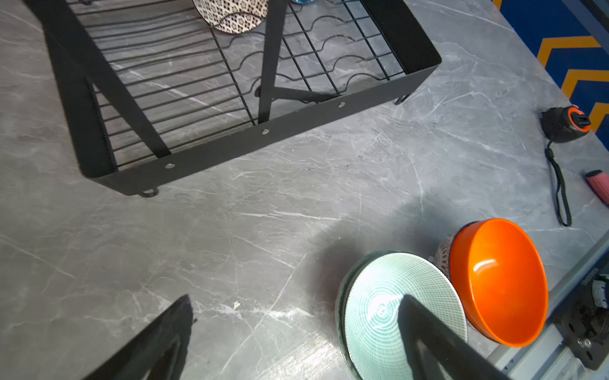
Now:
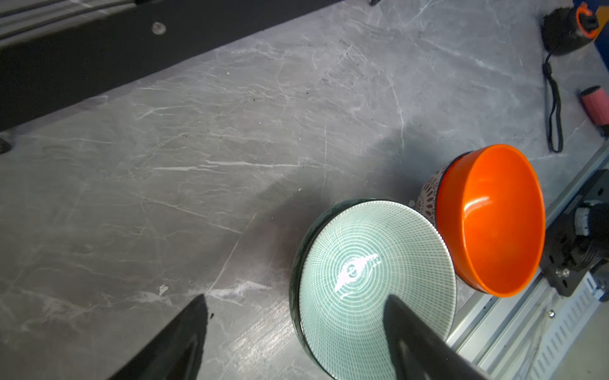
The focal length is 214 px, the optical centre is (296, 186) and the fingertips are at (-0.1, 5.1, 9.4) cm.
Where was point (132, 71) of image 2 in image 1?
[240, 151]
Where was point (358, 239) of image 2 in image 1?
[387, 283]
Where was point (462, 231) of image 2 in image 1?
[470, 285]
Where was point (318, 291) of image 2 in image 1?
[354, 323]
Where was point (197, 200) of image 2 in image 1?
[265, 239]
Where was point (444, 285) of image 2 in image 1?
[457, 327]
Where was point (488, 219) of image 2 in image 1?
[496, 279]
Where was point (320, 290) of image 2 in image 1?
[356, 322]
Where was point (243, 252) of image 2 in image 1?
[295, 283]
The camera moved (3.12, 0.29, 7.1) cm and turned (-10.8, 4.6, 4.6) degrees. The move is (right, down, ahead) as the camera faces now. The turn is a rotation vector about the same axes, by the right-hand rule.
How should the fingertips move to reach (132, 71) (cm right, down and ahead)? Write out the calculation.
In image 1: (240, 151)
Lens distortion: small
Corrected for the turn = (240, 151) rotated by (10.8, -4.6, -4.6) degrees = (213, 112)
Parallax in x = 213 - 132 = 81 px
Pixels from centre = 213 - 296 = -83 px
Depth = (focal length * move right - pixels from centre * move ahead) / parallax = (214 * 3.12 - (-83) * 7.1) / 81 = (667.68 - (-589.3)) / 81 = 1256.98 / 81 = 15.5 cm
Right of the camera: about -11.9 cm
Down from the camera: about -7.8 cm
From the fingertips = (right, down, depth) - fingertips = (-11.9, -7.8, 15.5) - (-0.1, 5.1, 9.4) = (-11.8, -12.9, 6.1) cm
Between the fingers? no
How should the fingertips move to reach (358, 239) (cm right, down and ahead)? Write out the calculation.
In image 1: (387, 283)
Lens distortion: small, but non-square pixels can throw off triangulation
Depth by eye: about 17.5 cm
Right of the camera: about 5.1 cm
Down from the camera: about 4.1 cm
From the fingertips = (right, down, depth) - fingertips = (5.1, 4.1, 17.5) - (-0.1, 5.1, 9.4) = (5.2, -1.0, 8.1) cm
Between the fingers? no
